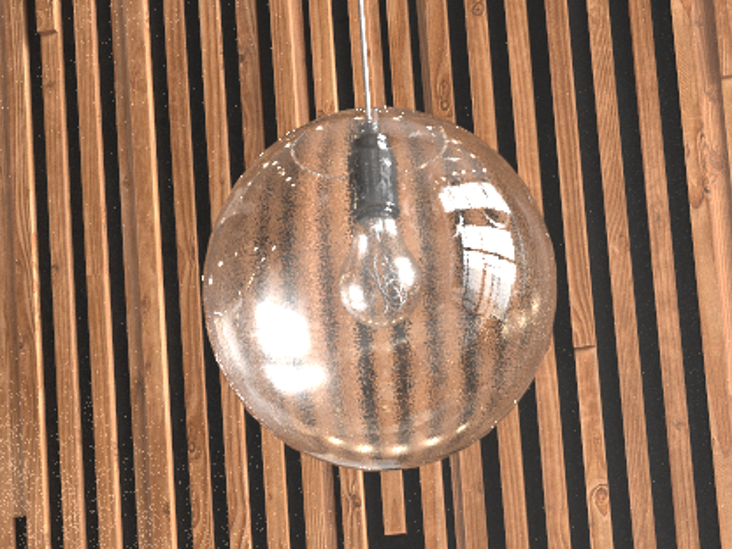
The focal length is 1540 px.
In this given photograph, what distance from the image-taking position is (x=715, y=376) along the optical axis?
3.10 metres

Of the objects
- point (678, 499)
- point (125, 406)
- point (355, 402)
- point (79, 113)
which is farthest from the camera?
point (79, 113)

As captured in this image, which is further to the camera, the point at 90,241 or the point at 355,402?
the point at 90,241

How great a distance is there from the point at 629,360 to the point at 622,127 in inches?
19.6

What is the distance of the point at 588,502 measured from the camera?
3087mm

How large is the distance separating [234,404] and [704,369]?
0.99 meters

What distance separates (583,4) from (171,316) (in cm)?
109

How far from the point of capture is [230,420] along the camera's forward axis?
3.33 metres

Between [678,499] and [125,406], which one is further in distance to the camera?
[125,406]

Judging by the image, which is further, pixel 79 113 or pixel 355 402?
pixel 79 113

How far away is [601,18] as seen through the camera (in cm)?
342

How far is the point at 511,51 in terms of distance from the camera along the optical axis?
3.43 m

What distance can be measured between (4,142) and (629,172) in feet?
4.66

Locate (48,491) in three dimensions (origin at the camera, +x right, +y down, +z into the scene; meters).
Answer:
(-0.71, 0.47, 3.40)

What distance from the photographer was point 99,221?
355 cm

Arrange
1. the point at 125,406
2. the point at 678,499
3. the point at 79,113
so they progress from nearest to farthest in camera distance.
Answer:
the point at 678,499 → the point at 125,406 → the point at 79,113

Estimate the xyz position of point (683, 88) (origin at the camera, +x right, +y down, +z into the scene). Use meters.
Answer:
(0.64, -0.36, 3.31)

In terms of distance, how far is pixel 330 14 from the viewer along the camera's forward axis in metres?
3.59

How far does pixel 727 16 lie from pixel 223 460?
1.37 meters

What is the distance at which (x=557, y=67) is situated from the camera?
339 cm

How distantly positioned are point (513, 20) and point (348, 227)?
256 cm

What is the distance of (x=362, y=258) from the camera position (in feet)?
3.14

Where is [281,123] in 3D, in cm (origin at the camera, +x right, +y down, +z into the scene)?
(-18, -31, 350)
